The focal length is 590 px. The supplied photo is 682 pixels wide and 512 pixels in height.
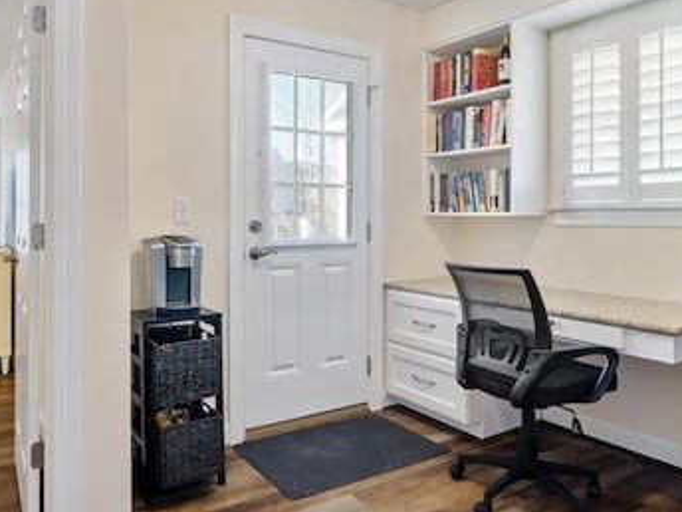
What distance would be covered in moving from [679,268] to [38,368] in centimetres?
264

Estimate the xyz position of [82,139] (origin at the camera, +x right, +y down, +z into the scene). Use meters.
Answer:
(-0.83, -0.37, 1.78)

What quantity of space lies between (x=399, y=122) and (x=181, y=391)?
200cm

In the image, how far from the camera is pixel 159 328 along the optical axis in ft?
7.91

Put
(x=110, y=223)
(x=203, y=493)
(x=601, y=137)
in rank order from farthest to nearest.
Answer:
(x=601, y=137) > (x=203, y=493) > (x=110, y=223)

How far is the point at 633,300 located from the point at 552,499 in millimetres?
966

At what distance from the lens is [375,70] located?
3.31 meters

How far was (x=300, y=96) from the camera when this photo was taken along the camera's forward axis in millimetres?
3045

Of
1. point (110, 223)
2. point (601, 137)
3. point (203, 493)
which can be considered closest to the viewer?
point (110, 223)

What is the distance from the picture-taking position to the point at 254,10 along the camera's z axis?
9.28ft

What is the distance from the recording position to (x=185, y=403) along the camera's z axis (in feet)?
7.71

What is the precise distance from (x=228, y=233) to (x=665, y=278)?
2006 millimetres

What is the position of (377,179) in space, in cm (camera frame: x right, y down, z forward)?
(20, -45, 335)

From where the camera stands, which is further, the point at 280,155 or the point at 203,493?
the point at 280,155

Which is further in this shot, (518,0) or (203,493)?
(518,0)

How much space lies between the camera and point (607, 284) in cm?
298

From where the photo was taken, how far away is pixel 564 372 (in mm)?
2460

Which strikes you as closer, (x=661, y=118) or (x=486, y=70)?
(x=661, y=118)

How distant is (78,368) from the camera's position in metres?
1.84

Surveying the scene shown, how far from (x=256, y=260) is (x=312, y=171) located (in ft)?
1.92

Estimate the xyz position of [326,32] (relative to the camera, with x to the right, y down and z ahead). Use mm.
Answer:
(-85, -1217, 3088)

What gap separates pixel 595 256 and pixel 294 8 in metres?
1.98

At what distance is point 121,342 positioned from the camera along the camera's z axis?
1949 millimetres
